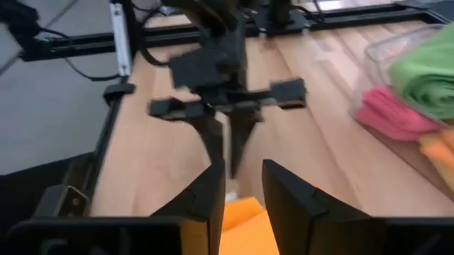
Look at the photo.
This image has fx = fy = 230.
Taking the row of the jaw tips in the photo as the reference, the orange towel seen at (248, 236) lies below it.
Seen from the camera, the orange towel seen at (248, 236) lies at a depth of 21.9 centimeters.
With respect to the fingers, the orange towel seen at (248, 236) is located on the right.
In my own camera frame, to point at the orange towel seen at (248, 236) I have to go down.
